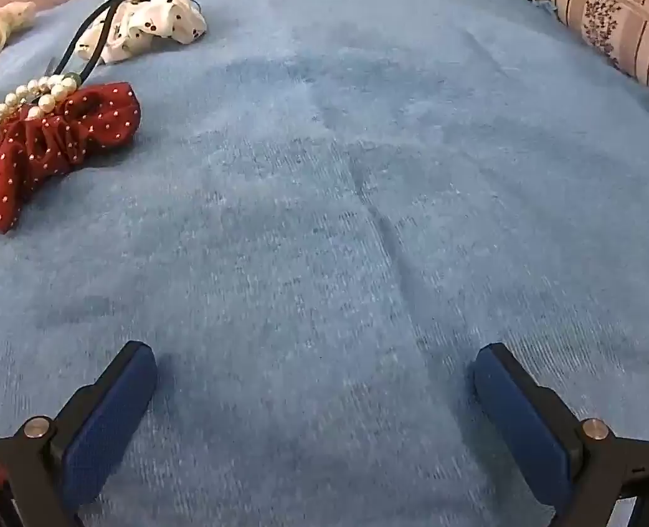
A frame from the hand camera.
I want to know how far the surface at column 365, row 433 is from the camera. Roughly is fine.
Around 94 mm.
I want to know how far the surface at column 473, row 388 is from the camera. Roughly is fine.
Around 101 mm.
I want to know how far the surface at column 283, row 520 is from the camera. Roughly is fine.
Around 80 mm.
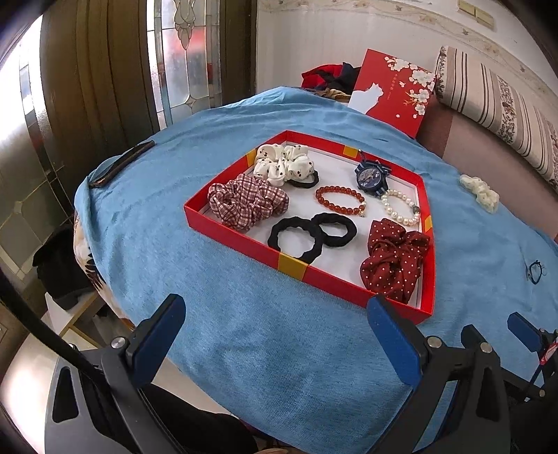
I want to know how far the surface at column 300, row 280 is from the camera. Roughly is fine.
Around 186 mm.
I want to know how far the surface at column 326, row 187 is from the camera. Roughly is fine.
Around 271 mm.
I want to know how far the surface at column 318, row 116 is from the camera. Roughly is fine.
Around 521 mm.
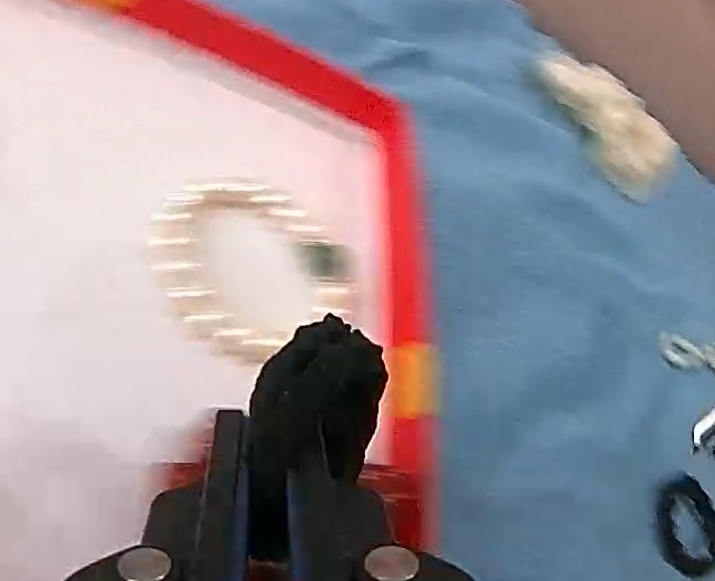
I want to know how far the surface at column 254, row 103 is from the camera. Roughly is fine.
Around 264 mm.
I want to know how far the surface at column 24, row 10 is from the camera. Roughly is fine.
Around 217 mm.
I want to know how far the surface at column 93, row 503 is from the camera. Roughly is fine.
Around 158 mm.
